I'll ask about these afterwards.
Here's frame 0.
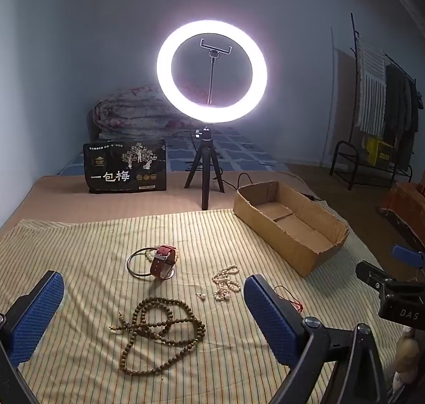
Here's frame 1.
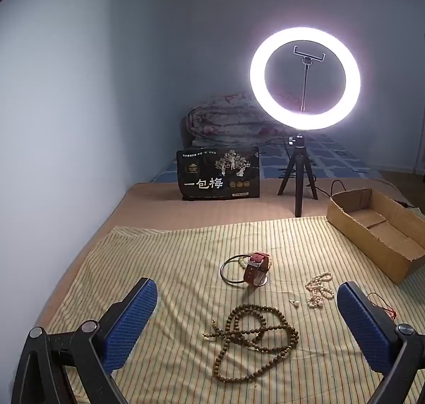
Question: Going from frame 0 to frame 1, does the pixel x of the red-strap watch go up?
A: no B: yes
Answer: B

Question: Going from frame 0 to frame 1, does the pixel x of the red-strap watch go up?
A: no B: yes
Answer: B

